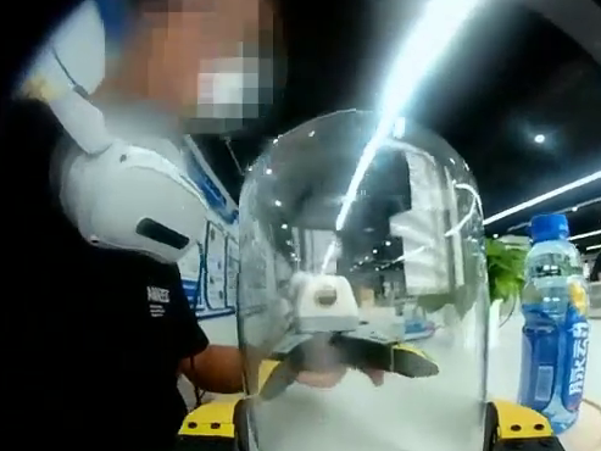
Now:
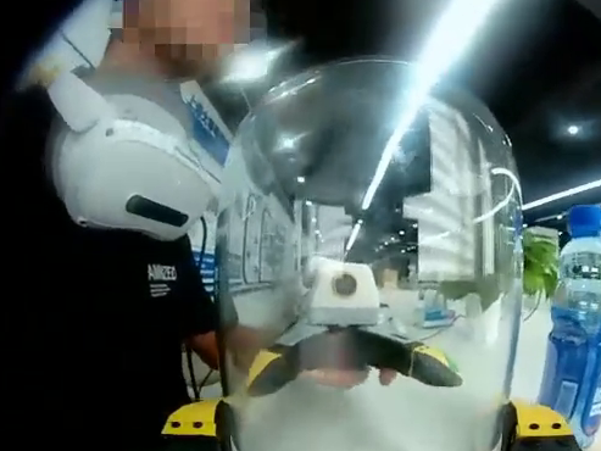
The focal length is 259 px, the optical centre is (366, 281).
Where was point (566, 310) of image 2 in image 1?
[533, 304]
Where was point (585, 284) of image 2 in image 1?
[549, 281]
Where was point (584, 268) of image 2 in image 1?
[545, 267]
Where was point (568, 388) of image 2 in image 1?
[545, 371]
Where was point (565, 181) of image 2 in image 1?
[534, 188]
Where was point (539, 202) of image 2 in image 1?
[512, 211]
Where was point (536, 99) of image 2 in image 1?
[504, 111]
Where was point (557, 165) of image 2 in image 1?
[526, 173]
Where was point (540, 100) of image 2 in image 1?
[508, 111]
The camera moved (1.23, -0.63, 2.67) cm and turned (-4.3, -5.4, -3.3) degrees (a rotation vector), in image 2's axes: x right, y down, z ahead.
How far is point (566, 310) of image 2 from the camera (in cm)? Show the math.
Same point in image 1: (533, 304)
Lens distortion: too large to triangulate
Estimated depth ≈ 15.3 cm
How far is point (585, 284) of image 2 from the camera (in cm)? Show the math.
Same point in image 1: (549, 281)
Lens distortion: too large to triangulate
Estimated depth ≈ 13.8 cm
